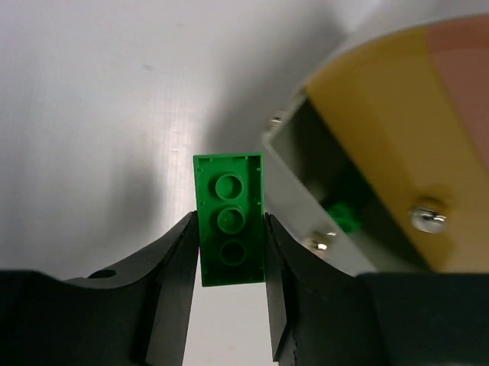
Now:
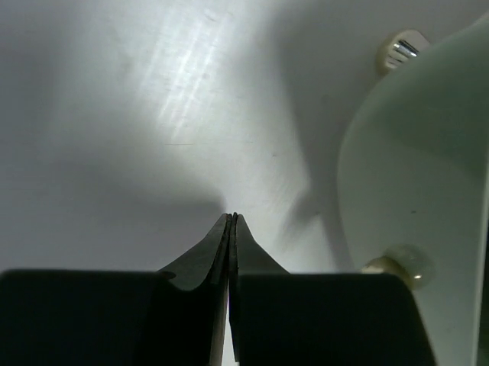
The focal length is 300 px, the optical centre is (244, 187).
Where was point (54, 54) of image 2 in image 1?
[126, 197]
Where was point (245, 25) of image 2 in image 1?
[202, 147]
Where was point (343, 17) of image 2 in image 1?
[249, 120]
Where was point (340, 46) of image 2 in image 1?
[254, 133]
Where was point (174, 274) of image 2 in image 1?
on the gripper
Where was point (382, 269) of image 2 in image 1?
[318, 237]
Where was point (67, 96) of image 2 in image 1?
[135, 212]
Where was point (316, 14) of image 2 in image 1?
[234, 126]
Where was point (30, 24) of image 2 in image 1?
[114, 189]
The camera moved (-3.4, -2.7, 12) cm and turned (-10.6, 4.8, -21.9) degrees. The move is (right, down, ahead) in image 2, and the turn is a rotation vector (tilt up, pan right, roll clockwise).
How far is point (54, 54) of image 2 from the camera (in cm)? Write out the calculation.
In image 1: (126, 197)
Lens distortion: small
Corrected for the turn = (126, 197) rotated by (10.6, -4.8, 21.9) degrees = (109, 89)
Disparity in x = 109 - 54 = 55 px
Pixels from centre = 109 - 244 = -135 px
Depth = (focal length * move right - pixels from centre * move ahead) / disparity = (300 * (-3.4) - (-135) * 12) / 55 = (-1020 - (-1620)) / 55 = 600 / 55 = 10.9 cm
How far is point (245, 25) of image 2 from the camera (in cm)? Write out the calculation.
In image 1: (202, 147)
Lens distortion: small
Corrected for the turn = (202, 147) rotated by (10.6, -4.8, 21.9) degrees = (204, 70)
Disparity in y = 70 - 25 = 45 px
Pixels from centre = 70 - 187 = -117 px
Depth = (focal length * move down - pixels from centre * move ahead) / disparity = (300 * (-2.7) - (-117) * 12) / 45 = (-810 - (-1404)) / 45 = 594 / 45 = 13.2 cm
